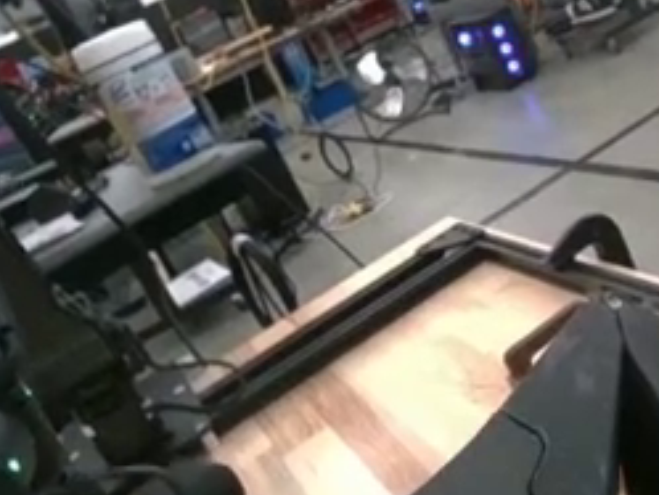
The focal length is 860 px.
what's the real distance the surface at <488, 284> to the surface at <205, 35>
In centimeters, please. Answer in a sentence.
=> From the surface at <488, 284> to the surface at <205, 35> it is 450.0 cm.
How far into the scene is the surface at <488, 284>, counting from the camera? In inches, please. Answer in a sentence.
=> From the viewpoint of this photo, the surface at <488, 284> is 32.6 in away.
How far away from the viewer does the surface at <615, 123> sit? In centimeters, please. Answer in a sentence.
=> The camera sees the surface at <615, 123> at a depth of 357.0 cm.
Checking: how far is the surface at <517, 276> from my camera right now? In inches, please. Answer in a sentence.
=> In camera coordinates, the surface at <517, 276> has a depth of 31.7 in.
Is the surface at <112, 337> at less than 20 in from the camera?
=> no
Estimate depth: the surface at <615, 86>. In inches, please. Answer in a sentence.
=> Relative to the camera, the surface at <615, 86> sits at a depth of 159.2 in.
